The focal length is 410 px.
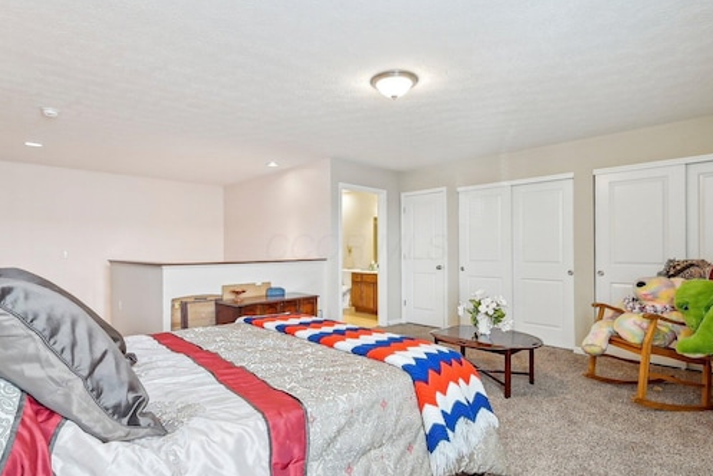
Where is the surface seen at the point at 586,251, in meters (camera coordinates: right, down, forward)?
(2.51, 0.15, 4.53)

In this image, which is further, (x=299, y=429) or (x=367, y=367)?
(x=367, y=367)

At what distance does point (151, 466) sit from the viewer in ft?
3.48

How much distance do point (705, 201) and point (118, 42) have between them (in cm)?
490

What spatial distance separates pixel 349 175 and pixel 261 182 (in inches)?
71.3

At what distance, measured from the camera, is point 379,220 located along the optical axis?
617cm

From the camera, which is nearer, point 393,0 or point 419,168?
point 393,0

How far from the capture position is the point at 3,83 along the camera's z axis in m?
3.02

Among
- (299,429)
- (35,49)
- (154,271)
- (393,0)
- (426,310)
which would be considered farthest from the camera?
(426,310)

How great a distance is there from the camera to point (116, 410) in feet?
3.72

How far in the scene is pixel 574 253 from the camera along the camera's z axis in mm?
4622

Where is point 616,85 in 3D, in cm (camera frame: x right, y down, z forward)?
(194, -114, 312)

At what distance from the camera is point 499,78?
2980 mm

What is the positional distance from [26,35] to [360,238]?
6453 millimetres

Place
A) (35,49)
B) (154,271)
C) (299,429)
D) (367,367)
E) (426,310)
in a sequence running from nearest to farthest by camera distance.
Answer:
(299,429) → (367,367) → (35,49) → (154,271) → (426,310)

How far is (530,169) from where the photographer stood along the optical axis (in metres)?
4.98

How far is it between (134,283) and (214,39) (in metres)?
3.57

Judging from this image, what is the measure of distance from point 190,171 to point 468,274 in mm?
4333

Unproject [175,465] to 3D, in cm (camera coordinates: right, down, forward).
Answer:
(-48, 60, 109)

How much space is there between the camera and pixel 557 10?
2166 millimetres

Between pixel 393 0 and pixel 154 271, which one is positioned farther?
pixel 154 271

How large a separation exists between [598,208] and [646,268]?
0.76m

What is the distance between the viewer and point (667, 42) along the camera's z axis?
2493 mm
